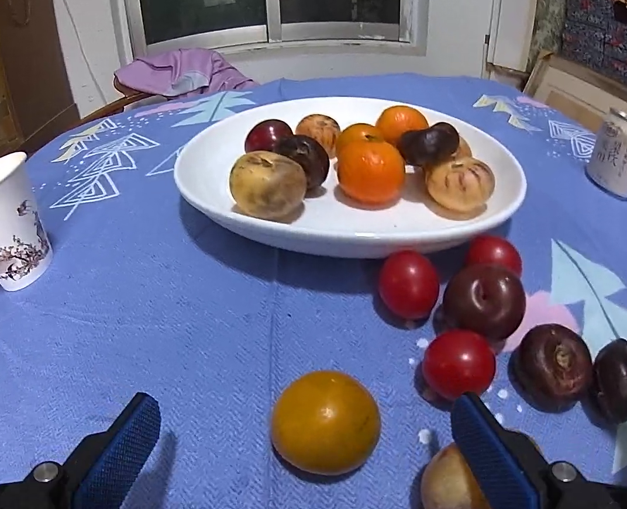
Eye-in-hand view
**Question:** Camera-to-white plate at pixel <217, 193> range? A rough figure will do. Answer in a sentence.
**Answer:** The camera is 25cm from the white plate at pixel <217, 193>.

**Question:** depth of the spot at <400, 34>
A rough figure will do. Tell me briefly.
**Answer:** 129cm or so.

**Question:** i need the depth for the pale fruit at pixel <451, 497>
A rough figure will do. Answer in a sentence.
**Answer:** It's about 8cm away.

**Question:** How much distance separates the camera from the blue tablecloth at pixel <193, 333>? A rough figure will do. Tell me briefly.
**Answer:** 17cm, roughly.

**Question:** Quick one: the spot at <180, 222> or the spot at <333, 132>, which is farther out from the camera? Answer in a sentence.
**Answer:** The farther one is the spot at <333, 132>.

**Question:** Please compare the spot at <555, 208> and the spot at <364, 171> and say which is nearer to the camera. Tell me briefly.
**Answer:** Should be the spot at <364, 171>.

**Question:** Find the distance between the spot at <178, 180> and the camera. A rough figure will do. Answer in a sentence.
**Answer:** I'd say 21cm.

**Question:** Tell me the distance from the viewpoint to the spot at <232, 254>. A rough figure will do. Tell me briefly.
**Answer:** Close to 21cm.

